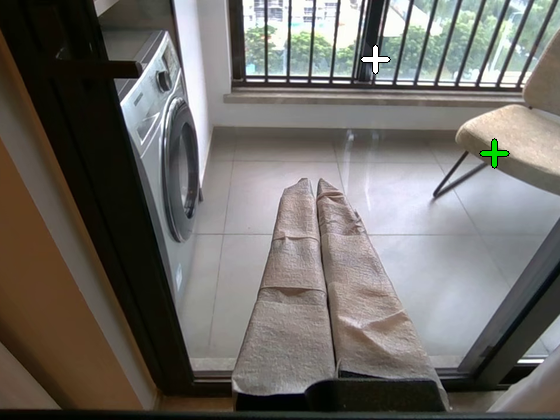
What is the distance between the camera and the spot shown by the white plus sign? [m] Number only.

2.14

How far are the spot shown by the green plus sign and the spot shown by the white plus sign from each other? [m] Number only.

0.88

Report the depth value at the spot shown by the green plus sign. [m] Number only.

1.61

